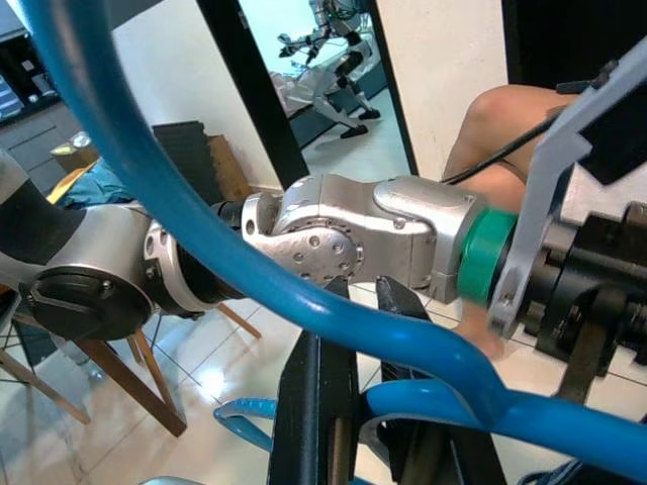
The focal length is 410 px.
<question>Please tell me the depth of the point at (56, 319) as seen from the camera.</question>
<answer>approx. 22.5 centimetres</answer>
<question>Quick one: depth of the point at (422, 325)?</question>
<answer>approx. 5.9 centimetres</answer>
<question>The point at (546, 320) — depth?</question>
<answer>approx. 17.3 centimetres</answer>
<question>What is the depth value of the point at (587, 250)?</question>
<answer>approx. 16.4 centimetres</answer>
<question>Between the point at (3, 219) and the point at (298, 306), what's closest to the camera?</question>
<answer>the point at (298, 306)</answer>
